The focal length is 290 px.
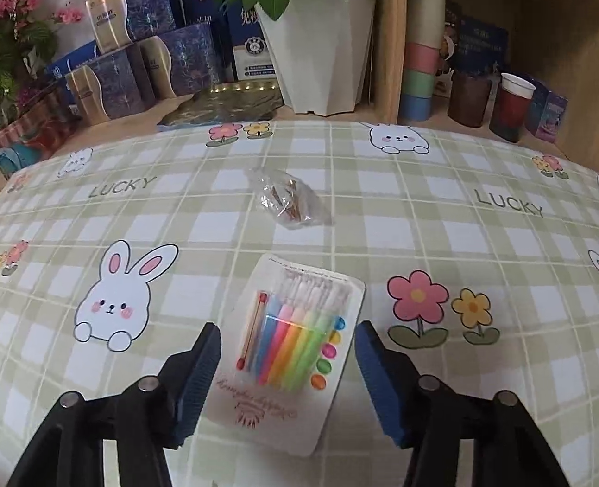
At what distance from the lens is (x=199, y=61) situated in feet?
1.596

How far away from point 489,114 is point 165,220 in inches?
22.46

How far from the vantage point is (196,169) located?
27.1 centimetres

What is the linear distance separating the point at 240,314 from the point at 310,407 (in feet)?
0.224

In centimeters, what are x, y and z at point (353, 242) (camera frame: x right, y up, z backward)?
(3.8, 0.1, -19.8)

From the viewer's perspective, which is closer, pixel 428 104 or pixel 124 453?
pixel 124 453

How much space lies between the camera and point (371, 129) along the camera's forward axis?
0.311m

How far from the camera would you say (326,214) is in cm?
21.8

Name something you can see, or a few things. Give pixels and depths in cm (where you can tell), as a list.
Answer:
- green-checked bunny tablecloth (450, 239): 19.8 cm
- crumpled clear plastic wrapper (286, 200)

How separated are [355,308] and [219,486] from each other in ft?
0.412

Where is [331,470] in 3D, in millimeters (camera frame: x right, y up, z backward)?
(16, -107, -103)

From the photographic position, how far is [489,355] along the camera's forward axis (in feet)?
0.445

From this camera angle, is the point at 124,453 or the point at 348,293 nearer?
the point at 124,453

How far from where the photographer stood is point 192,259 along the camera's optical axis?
0.634 ft

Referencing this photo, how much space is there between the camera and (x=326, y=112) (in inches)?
15.57

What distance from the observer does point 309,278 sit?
7.06 inches

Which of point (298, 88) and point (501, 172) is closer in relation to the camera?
point (501, 172)

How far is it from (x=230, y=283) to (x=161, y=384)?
111 mm
